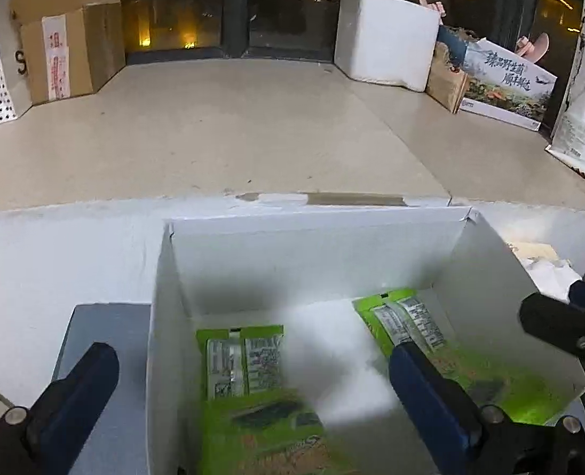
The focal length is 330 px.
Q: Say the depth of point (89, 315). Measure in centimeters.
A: 28.2 cm
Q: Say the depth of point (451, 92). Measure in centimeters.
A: 50.2 cm
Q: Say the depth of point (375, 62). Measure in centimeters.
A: 53.4 cm
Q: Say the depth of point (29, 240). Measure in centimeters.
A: 22.1 cm
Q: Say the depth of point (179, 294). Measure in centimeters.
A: 24.4 cm
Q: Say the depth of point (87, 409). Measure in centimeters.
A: 7.0 cm
